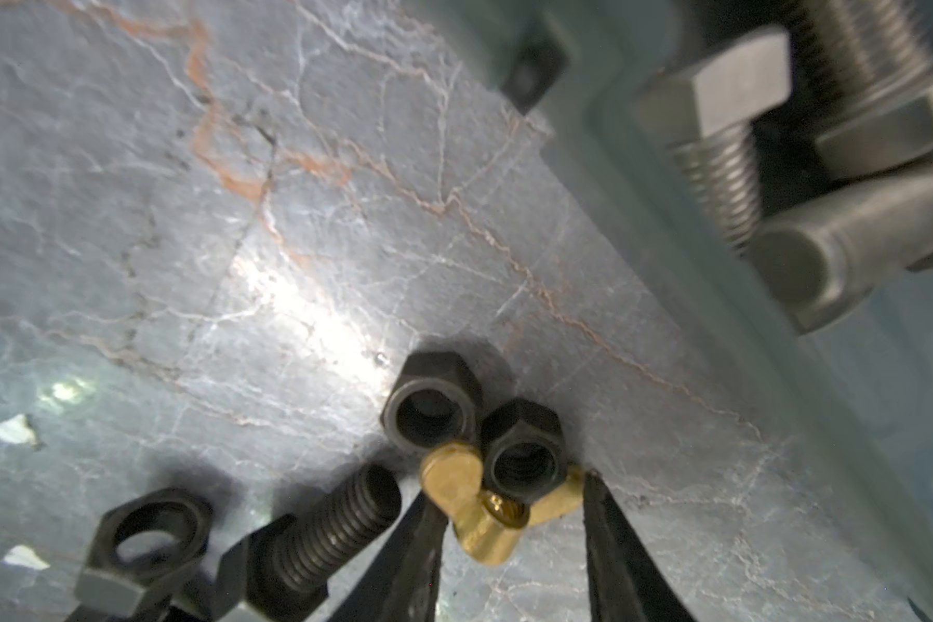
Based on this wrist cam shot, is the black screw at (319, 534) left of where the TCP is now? Yes
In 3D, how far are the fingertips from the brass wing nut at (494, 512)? Roughly 0.012 m
